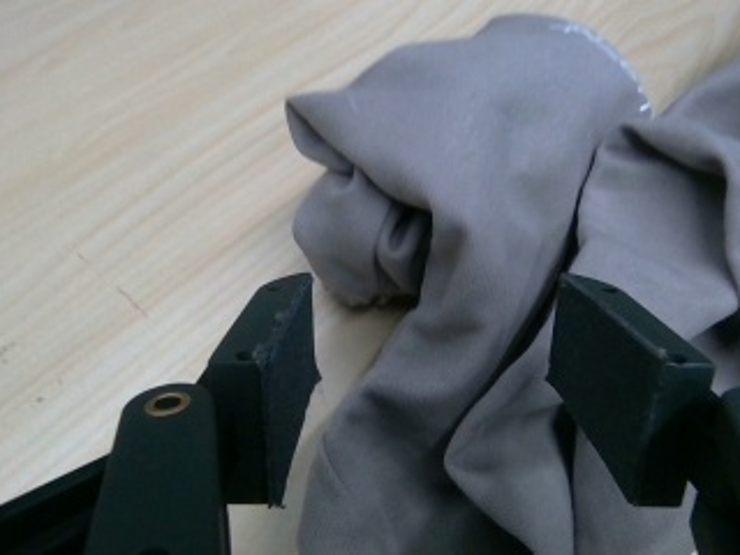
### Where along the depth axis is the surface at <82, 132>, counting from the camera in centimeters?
around 24.2 cm

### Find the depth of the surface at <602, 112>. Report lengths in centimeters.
around 17.8 cm

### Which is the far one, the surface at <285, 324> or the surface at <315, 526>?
the surface at <315, 526>

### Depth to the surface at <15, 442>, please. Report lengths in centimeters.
around 16.2 cm

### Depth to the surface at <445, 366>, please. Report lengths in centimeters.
around 12.1 cm

